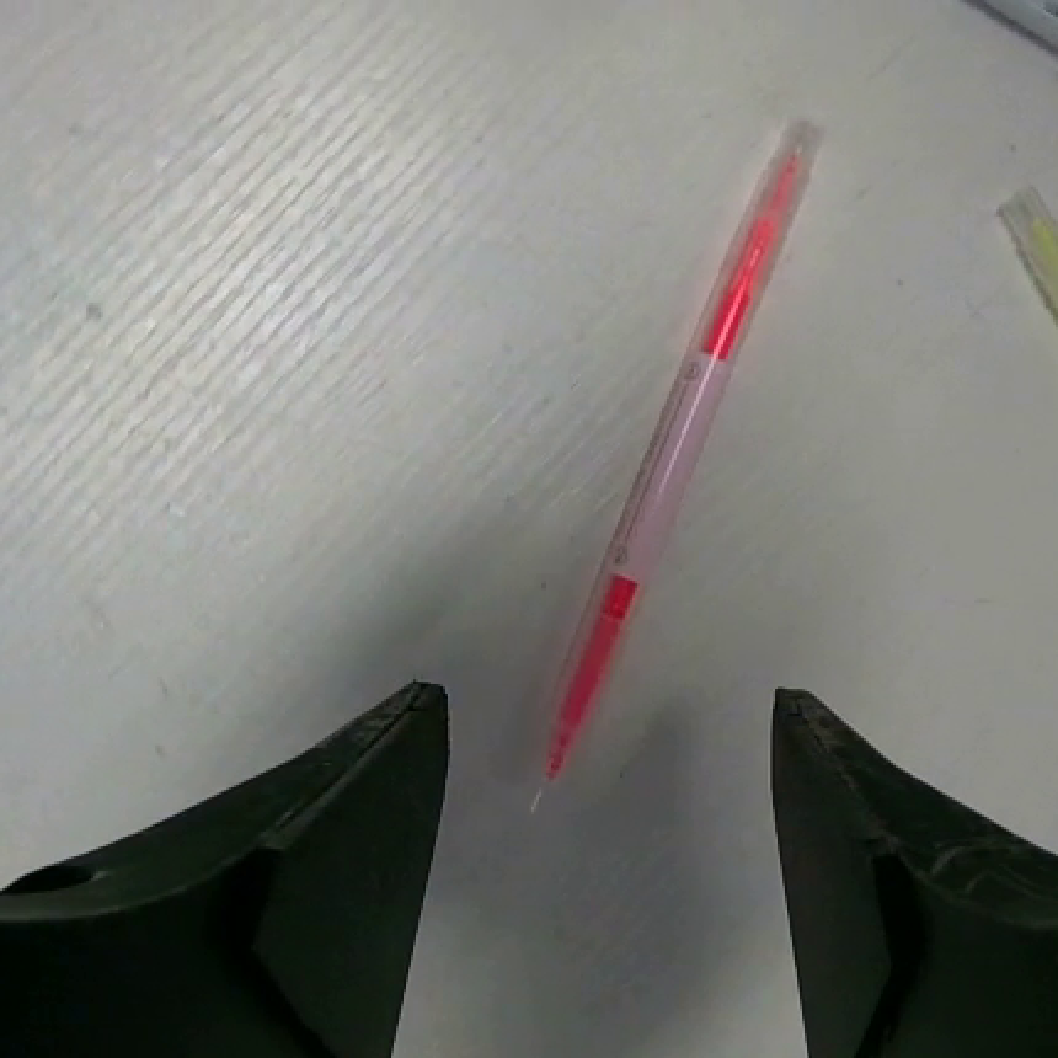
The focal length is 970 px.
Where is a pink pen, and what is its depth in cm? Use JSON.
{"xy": [650, 510], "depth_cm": 20.2}
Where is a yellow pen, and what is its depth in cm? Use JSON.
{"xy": [1044, 247], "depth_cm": 21.7}
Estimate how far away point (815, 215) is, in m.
0.204
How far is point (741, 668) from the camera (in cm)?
21.6
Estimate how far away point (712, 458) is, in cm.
20.7
